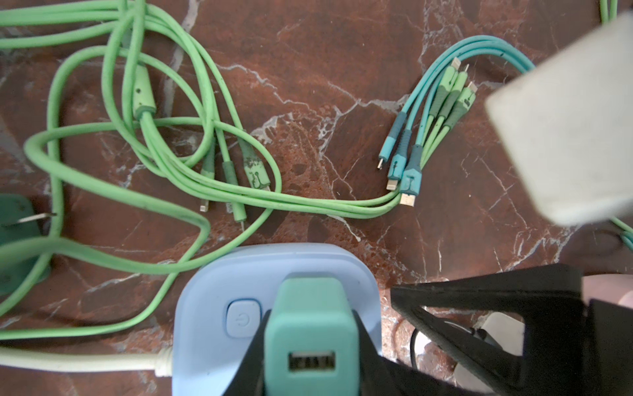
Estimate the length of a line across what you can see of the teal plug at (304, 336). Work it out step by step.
Physical span: about 2.6 cm
Edge pixels: (264, 336), (358, 336)
Span in pixels = 358 - 264 = 94 px
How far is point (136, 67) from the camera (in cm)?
10.7
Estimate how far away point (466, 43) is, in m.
0.152
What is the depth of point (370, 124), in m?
0.145
